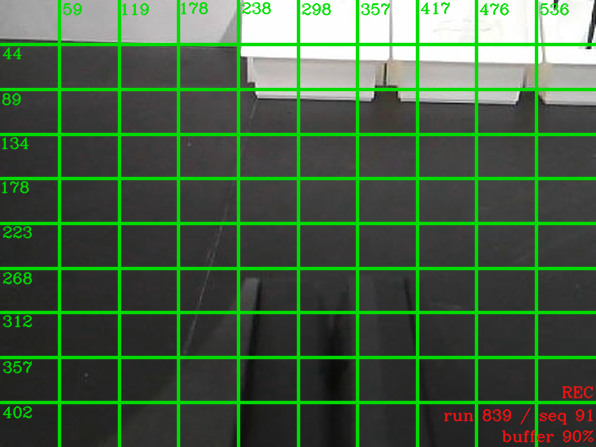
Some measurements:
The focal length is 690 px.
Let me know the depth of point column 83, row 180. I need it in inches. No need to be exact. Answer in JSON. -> {"answer_in": 22}
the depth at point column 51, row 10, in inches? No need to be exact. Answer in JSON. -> {"answer_in": 35}
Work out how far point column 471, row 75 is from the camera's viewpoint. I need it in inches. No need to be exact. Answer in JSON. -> {"answer_in": 28}
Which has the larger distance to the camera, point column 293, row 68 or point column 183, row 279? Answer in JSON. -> {"answer": "point column 293, row 68"}
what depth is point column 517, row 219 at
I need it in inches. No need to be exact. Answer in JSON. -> {"answer_in": 20}
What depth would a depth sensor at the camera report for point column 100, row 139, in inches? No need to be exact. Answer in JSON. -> {"answer_in": 25}
